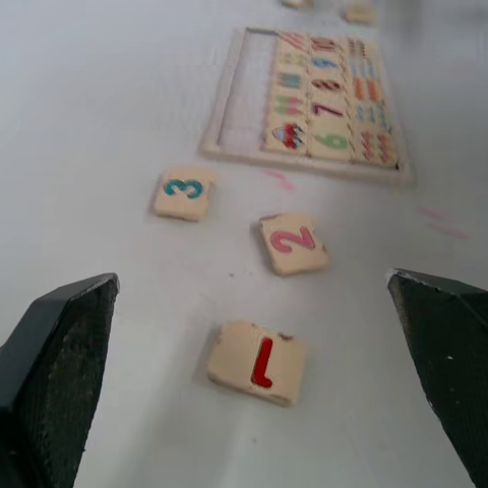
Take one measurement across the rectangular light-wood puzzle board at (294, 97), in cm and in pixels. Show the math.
True size ≈ 12.6 cm
Endpoints: (220, 88), (393, 111)
Apparent size = √((393 - 220)² + (111 - 88)²) = 175 px
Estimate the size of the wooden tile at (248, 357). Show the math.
True size ≈ 3.6 cm
Endpoints: (214, 345), (301, 377)
Apparent size = √((301 - 214)² + (377 - 345)²) = 93 px
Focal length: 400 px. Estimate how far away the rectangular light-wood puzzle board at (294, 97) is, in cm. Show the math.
Distance from the camera = focal length × true size / apparent size = 400 × 12.6 / 175 = 28.8 cm
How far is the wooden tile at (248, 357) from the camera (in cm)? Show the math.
Distance from the camera = focal length × true size / apparent size = 400 × 3.6 / 93 = 15.5 cm
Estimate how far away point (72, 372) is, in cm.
7.2
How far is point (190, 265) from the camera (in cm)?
18.8
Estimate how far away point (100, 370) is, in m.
0.09
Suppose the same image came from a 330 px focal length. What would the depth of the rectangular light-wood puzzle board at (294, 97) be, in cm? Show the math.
Distance from the camera = focal length × true size / apparent size = 330 × 12.6 / 175 = 23.8 cm
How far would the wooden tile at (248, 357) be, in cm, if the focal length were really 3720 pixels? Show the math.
Distance from the camera = focal length × true size / apparent size = 3720 × 3.6 / 93 = 144.0 cm
